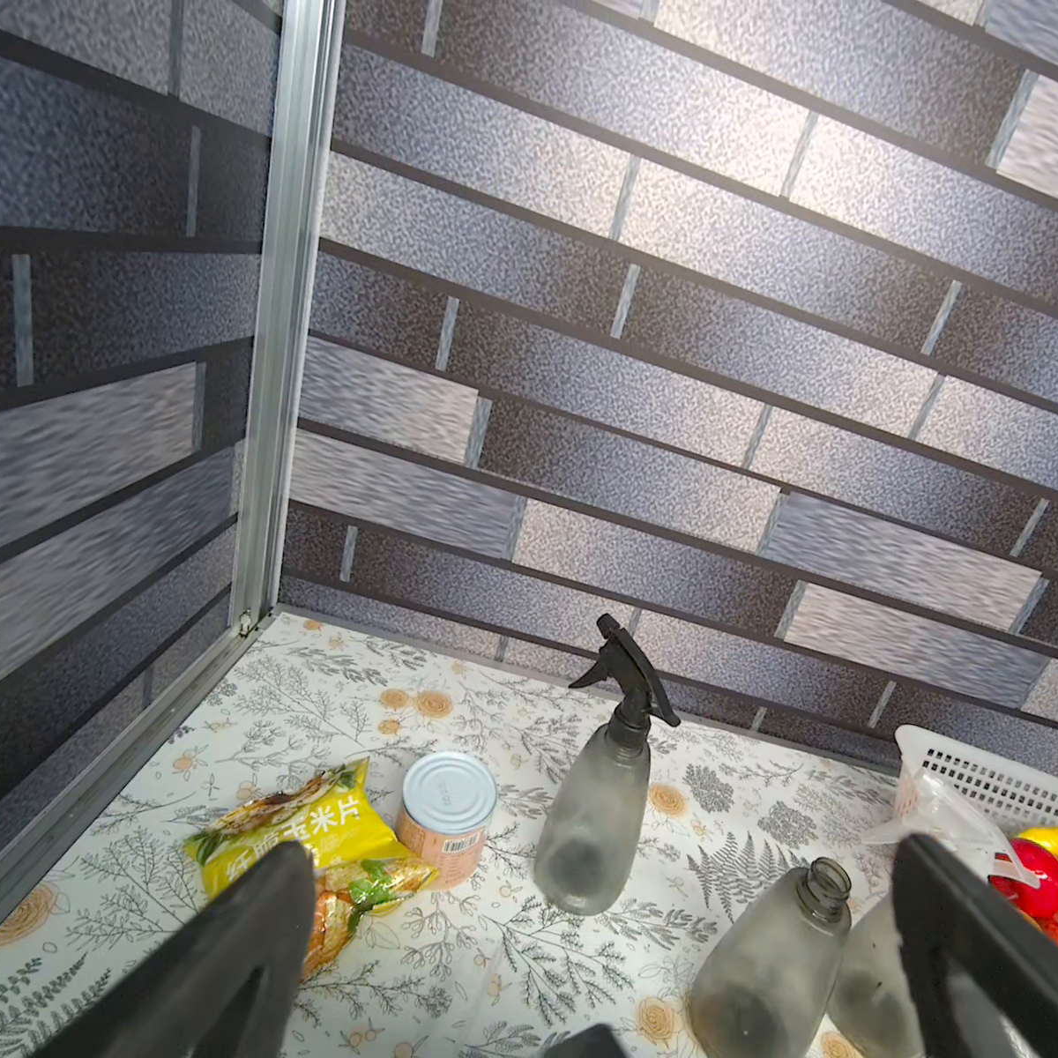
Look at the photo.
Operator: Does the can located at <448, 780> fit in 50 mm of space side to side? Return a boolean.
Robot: false
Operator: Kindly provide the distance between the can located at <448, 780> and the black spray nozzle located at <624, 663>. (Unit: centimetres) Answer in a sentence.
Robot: The vector from the can located at <448, 780> to the black spray nozzle located at <624, 663> has a length of 17.0 cm.
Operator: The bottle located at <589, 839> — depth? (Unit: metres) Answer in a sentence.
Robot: The bottle located at <589, 839> lies at roughly 0.456 m from the camera.
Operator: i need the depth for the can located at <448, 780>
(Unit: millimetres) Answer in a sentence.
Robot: Measured from the camera, the can located at <448, 780> is 474 mm away.
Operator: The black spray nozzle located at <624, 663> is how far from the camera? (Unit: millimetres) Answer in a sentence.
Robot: The camera sees the black spray nozzle located at <624, 663> at a depth of 445 mm.
